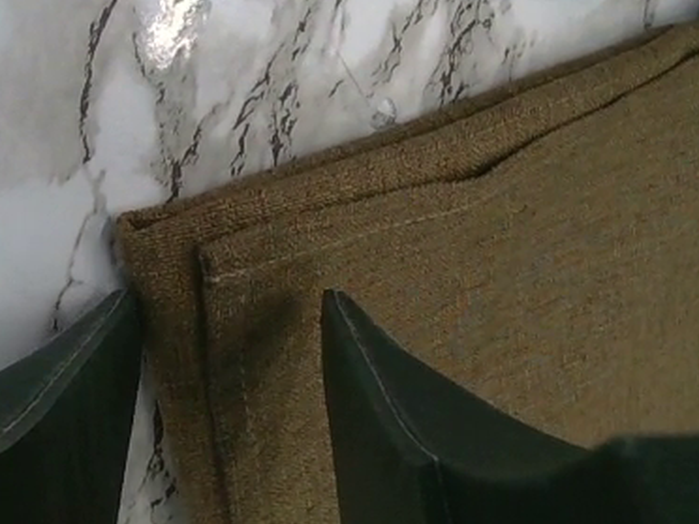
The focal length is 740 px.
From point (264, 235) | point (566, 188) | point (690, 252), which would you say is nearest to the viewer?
point (264, 235)

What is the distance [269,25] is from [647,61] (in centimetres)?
11.8

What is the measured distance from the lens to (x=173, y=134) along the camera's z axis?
0.145 meters

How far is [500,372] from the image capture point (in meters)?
0.217

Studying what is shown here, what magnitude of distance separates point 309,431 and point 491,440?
108mm

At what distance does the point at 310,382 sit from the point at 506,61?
97 mm

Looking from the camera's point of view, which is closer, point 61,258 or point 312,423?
point 61,258

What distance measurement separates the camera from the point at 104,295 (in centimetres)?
14.6

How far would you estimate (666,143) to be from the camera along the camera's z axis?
0.758ft

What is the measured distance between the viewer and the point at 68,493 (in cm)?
8.6

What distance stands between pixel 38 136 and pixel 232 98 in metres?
0.041

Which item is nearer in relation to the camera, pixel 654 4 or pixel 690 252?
pixel 654 4

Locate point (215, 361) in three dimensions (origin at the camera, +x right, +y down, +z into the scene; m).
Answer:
(-0.029, 0.021, 0.158)

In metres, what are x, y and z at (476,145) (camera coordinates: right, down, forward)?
(0.031, -0.029, 0.185)

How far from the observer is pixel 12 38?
122 mm

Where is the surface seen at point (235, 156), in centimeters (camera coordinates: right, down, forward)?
(-2.5, -2.3, 15.5)

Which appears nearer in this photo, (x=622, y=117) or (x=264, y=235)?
(x=264, y=235)

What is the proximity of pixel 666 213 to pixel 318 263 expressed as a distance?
13.0 centimetres

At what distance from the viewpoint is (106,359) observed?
0.358 ft

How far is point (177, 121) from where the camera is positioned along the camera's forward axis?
0.145 meters

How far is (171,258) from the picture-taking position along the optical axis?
0.479ft

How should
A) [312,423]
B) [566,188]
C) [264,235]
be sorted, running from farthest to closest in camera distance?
1. [566,188]
2. [312,423]
3. [264,235]

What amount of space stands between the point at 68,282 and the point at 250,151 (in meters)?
0.047
